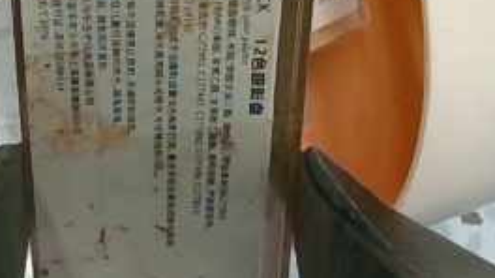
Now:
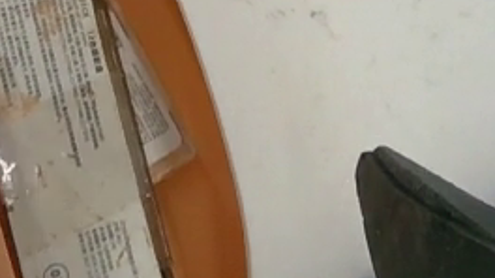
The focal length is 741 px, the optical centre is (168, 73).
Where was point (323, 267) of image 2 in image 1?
[485, 157]
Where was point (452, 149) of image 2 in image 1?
out of view
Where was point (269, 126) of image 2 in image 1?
out of view
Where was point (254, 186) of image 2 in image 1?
[442, 51]
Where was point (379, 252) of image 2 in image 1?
on the gripper
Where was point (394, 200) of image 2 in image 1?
on the gripper
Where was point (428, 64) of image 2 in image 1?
out of view
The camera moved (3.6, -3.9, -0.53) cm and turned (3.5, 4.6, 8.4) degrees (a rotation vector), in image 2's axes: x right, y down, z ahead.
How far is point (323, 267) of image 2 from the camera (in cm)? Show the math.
In image 1: (485, 157)
Lens distortion: small
Corrected for the turn = (485, 157) rotated by (-3.5, -4.6, -8.4) degrees = (431, 158)
Shift in y = 158 − 267 = -109 px
Pixels from centre = 158 − 73 = 85 px
Depth = (focal length × move down − pixels from centre × move ahead) / shift = (741 × (-3.9) − 85 × (-0.53)) / (-109) = (-2889.9 − (-45.05)) / (-109) = -2844.85 / (-109) = 26.1 cm
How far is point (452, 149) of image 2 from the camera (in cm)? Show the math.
In image 1: out of view, so can't triangulate
Depth ≈ 27.5 cm
